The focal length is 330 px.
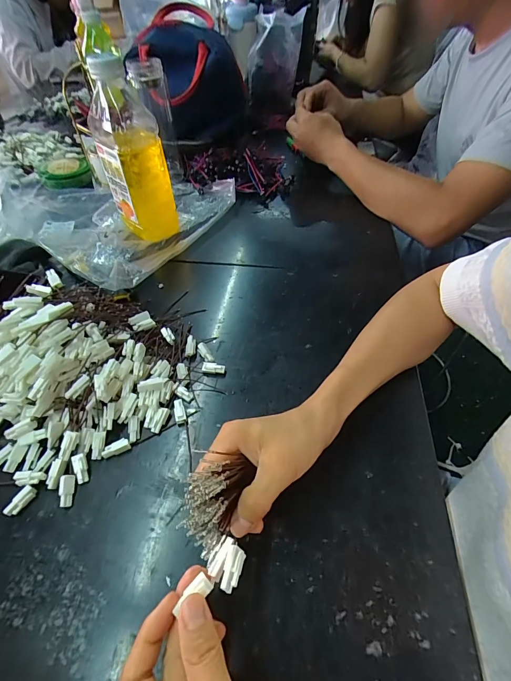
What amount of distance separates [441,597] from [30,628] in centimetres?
29.6

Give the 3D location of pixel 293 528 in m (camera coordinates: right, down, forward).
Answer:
(0.031, 0.153, 0.271)

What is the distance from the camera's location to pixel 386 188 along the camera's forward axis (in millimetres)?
545

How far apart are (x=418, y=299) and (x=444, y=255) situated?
477 millimetres

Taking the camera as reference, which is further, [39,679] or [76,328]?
[76,328]

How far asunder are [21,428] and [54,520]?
89 millimetres

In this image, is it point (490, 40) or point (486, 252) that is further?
point (490, 40)

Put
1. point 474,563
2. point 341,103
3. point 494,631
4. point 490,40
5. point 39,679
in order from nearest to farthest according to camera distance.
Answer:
point 39,679 < point 494,631 < point 474,563 < point 490,40 < point 341,103

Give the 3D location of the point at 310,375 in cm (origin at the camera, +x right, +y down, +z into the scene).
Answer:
(6.1, 3.9, 36.7)

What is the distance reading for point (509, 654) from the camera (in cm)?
23.6

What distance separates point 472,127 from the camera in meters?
0.573

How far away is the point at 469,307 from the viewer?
1.027 feet

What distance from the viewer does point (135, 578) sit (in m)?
0.254

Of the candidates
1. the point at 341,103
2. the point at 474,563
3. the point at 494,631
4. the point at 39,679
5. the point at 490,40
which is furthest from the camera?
the point at 341,103

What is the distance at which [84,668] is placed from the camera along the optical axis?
223 mm

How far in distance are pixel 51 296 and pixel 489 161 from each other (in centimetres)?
61.1

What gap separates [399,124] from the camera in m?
0.821

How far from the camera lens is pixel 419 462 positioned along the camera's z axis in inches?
12.00

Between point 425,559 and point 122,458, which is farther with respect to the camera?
point 122,458

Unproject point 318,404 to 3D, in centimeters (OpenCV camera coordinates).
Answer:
(5.3, 5.3, 27.8)

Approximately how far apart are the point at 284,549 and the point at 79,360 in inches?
9.98

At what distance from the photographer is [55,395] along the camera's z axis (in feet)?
1.057

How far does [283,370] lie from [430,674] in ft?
0.837
